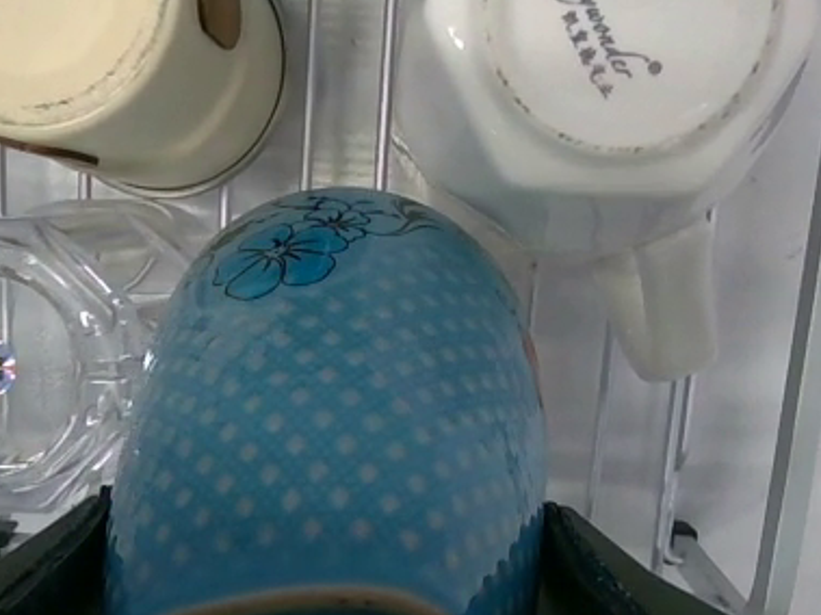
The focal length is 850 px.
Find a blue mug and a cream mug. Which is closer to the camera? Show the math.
Blue mug: pixel (321, 522), depth ≈ 10.5 cm
Cream mug: pixel (83, 35), depth ≈ 16.6 cm
Depths: 10.5 < 16.6
Closer to the camera: blue mug
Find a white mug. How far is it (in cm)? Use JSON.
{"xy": [614, 46], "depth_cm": 13.4}
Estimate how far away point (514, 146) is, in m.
0.14
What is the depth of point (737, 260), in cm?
29.1
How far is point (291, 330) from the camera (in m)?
0.12
